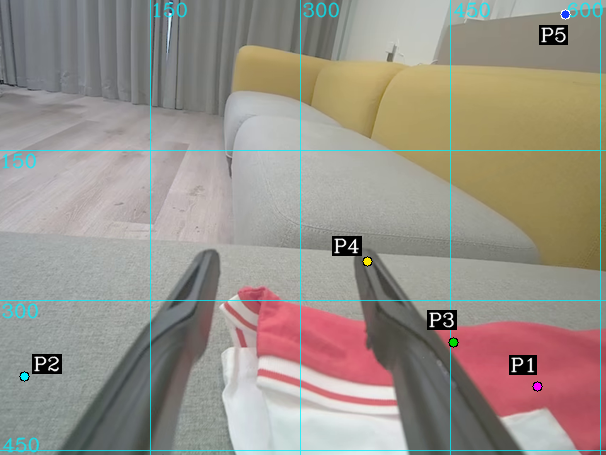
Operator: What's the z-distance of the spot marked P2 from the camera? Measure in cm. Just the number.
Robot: 17.3
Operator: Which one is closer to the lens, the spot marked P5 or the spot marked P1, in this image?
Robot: spot marked P1
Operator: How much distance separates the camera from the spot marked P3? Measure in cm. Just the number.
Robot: 23.8
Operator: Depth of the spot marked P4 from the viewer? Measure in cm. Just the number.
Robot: 10.1
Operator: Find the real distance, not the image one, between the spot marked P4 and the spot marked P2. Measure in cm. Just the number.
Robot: 19.7
